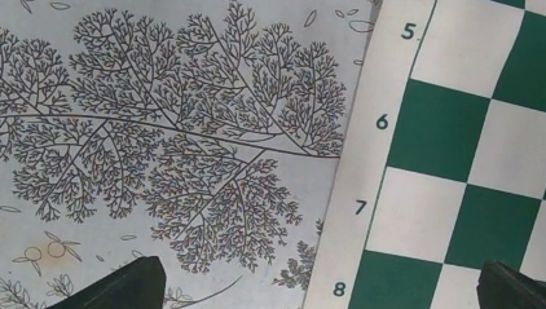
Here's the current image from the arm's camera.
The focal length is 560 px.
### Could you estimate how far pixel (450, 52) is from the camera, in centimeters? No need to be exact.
22 centimeters

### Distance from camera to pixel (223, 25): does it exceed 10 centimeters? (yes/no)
yes

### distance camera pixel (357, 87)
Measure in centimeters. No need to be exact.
22 centimeters

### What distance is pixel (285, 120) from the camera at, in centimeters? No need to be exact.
23 centimeters

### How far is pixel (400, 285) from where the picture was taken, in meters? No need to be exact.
0.24 meters

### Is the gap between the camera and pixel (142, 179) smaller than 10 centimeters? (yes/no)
no

